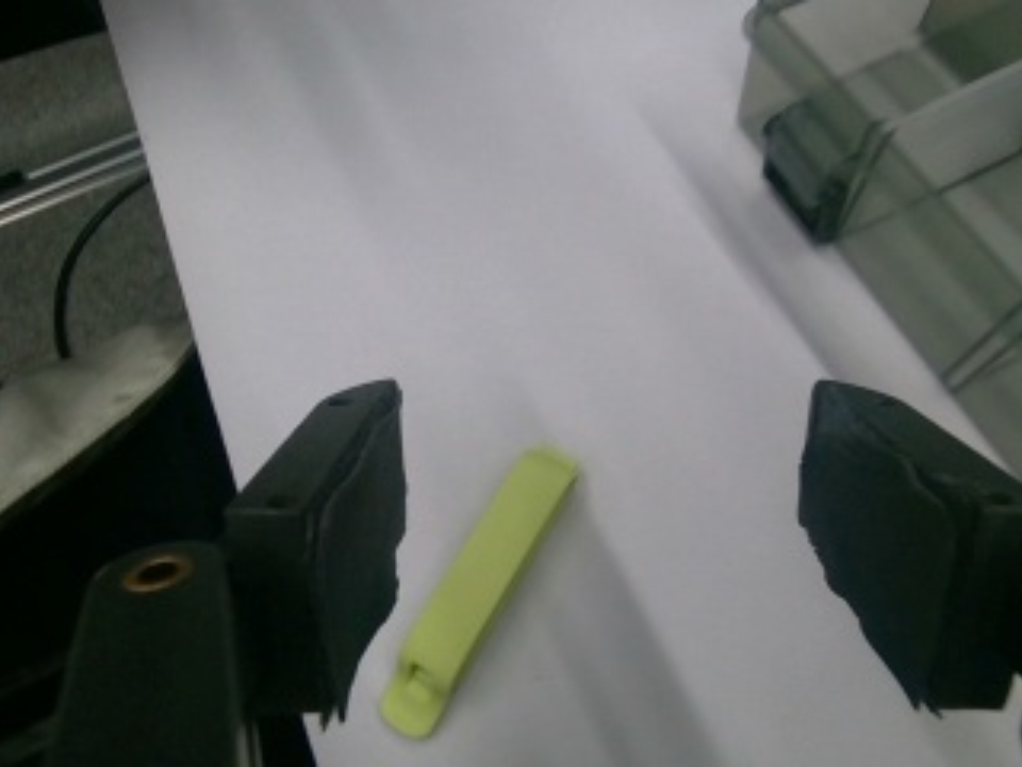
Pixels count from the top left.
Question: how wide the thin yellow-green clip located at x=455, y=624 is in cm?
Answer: 1.3 centimeters.

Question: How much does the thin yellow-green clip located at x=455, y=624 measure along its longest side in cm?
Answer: 6.7 centimeters.

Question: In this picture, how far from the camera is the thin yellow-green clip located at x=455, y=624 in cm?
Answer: 14.3 centimeters.

